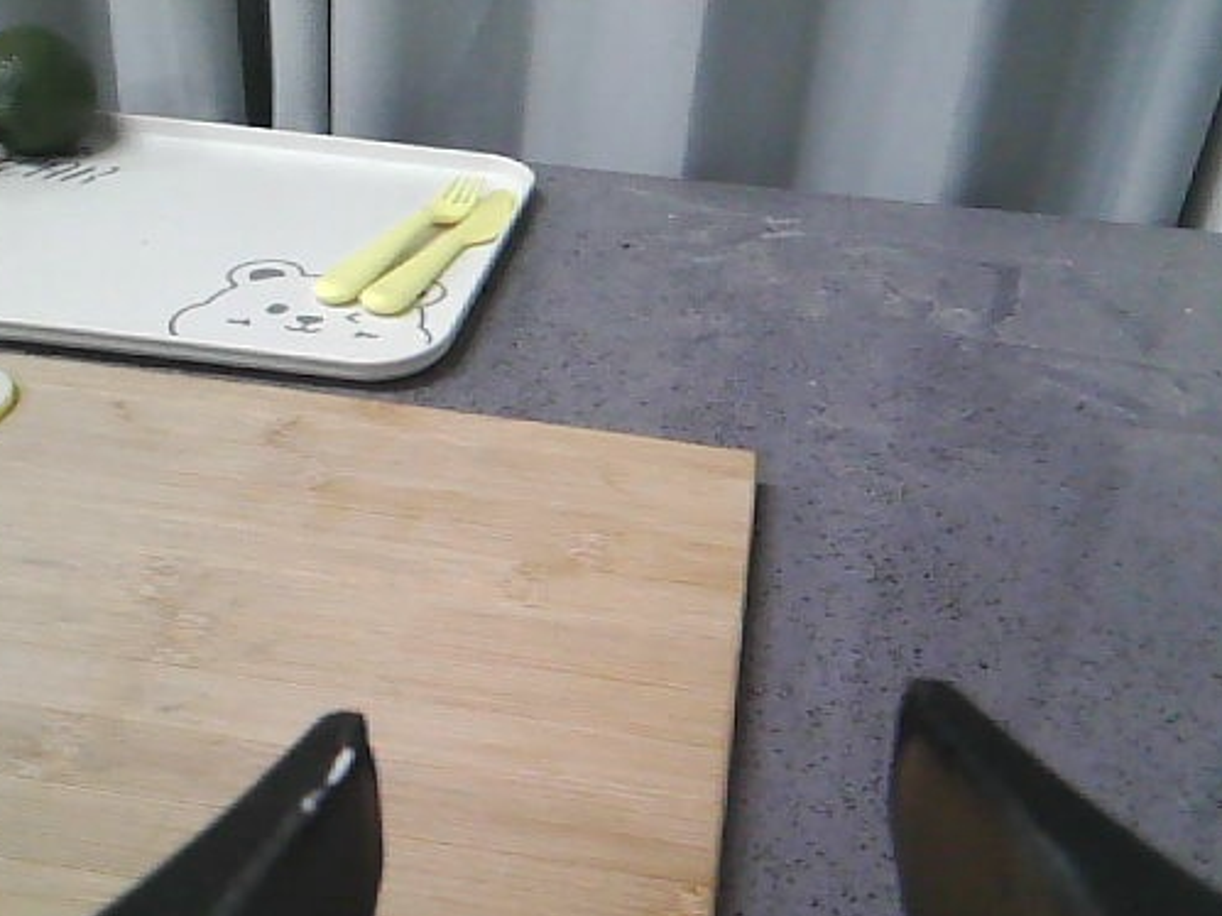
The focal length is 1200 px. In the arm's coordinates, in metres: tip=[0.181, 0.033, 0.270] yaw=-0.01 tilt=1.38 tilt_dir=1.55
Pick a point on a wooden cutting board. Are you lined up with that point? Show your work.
Wooden cutting board: pixel (116, 593)
Where the gripper would land, going straight down: below the image
Error right in the image: about -0.150 m
Error up in the image: about 0.200 m
Image right, in the arm's axes = (cos(yaw), sin(yaw)) = (cos(-0.01), sin(-0.01)) = (1.000, -0.010)
Image up, in the arm's axes = (-sin(yaw), cos(yaw)) = (0.010, 1.000)
Move = error right * image right + error up * image up = -0.150 * (1.000, -0.010) + 0.200 * (0.010, 1.000) = (-0.148, 0.202) m
Target = tip + move = (0.181, 0.033) + (-0.148, 0.202) = (0.033, 0.235) m
Length of the move = sqrt((-0.148)^2 + 0.202^2) = 0.250 m
Lined up (within 0.02 m)? 0.250 >= 0.02, so no
